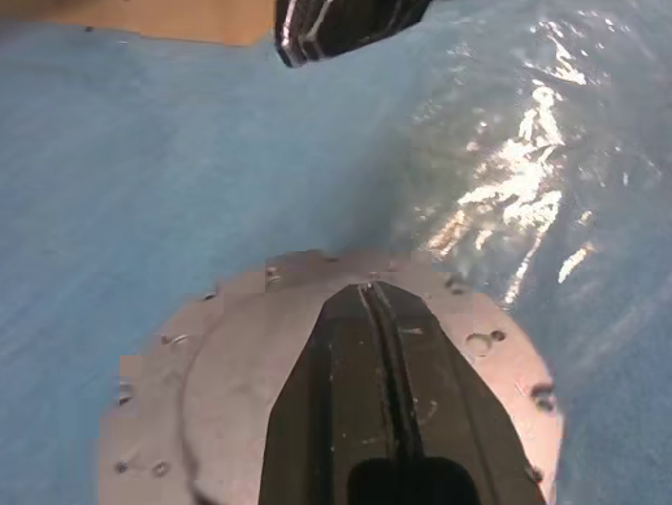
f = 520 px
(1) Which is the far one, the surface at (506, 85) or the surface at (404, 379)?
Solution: The surface at (506, 85).
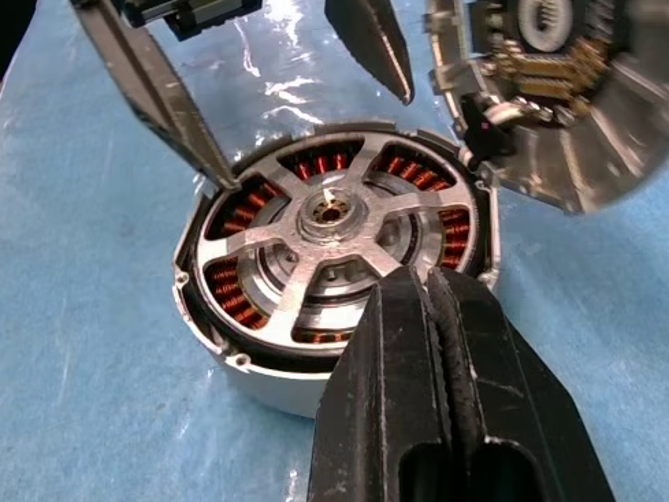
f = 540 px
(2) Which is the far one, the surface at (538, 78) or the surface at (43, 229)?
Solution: The surface at (43, 229).
